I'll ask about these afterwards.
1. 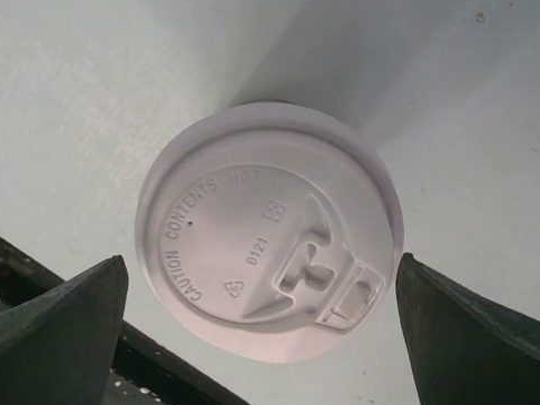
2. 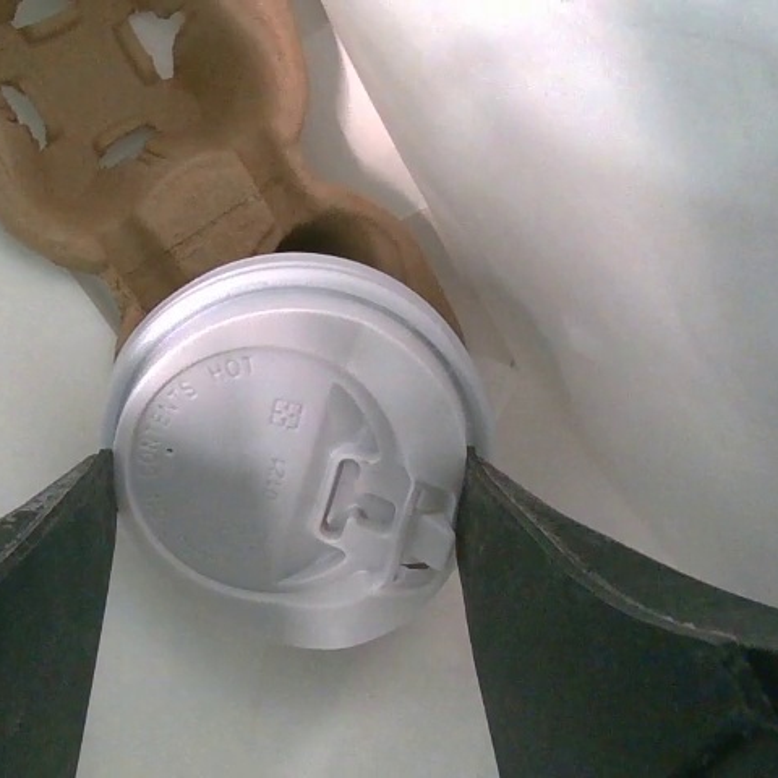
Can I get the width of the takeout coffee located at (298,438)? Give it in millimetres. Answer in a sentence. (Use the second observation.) The breadth of the takeout coffee located at (298,438) is about 76 mm.
